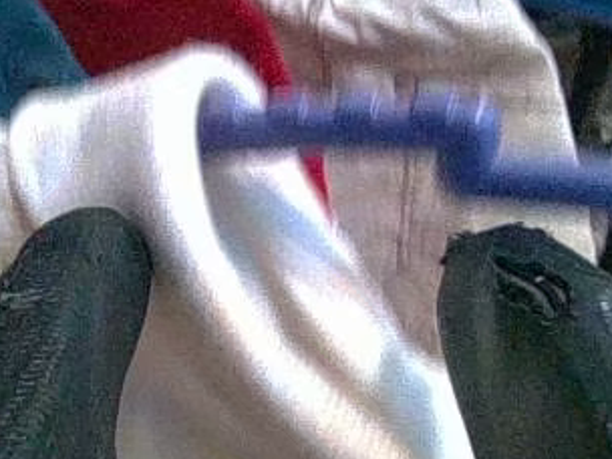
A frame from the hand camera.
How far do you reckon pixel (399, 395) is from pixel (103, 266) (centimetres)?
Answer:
Looks like 4 centimetres.
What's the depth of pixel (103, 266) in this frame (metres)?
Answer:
I'd estimate 0.08 metres.
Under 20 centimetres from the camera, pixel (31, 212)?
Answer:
Yes
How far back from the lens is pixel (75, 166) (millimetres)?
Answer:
Roughly 108 millimetres.
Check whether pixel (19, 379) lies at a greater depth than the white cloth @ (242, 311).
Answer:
No
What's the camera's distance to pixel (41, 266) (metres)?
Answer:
It's roughly 0.08 metres from the lens.
